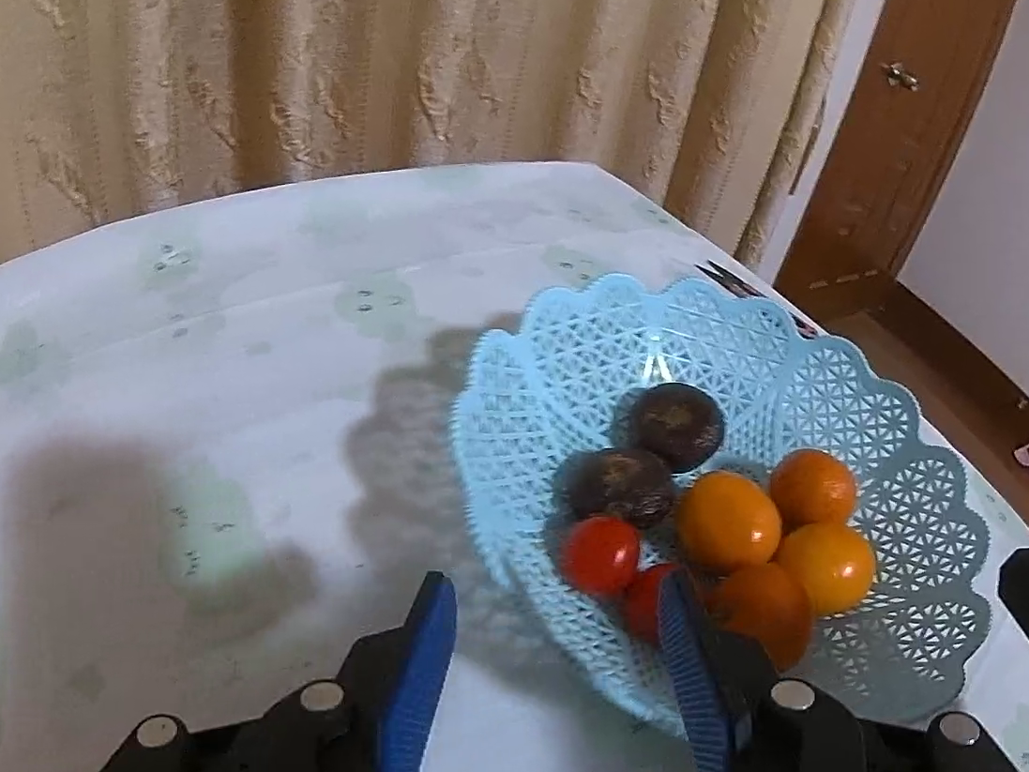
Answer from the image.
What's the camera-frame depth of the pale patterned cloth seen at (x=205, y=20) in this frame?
around 39.3 cm
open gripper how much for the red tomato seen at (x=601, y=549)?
around 2.5 cm
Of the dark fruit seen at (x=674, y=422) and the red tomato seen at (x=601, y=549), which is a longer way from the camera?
the dark fruit
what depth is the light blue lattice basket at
around 23.5 cm
